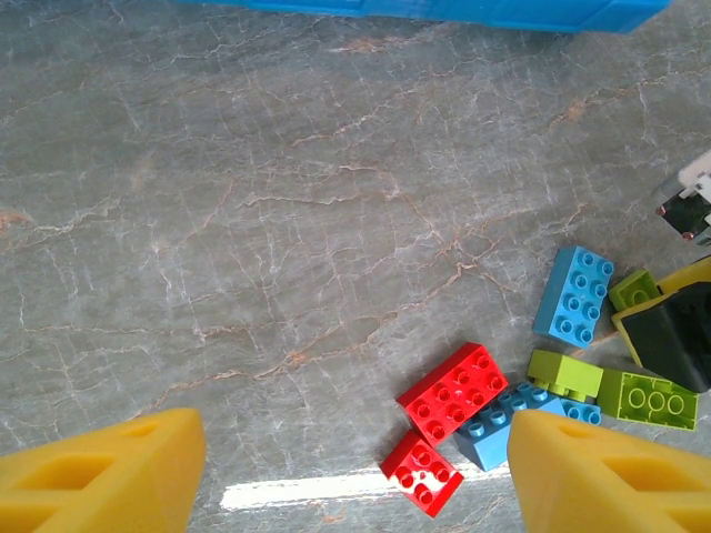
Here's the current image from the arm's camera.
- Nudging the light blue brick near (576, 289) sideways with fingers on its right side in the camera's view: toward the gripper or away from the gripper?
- toward the gripper
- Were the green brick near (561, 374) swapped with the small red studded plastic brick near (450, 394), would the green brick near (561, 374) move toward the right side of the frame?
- no
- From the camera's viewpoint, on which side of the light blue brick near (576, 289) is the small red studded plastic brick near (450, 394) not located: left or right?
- right
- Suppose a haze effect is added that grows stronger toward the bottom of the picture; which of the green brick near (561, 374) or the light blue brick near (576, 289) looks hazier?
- the green brick
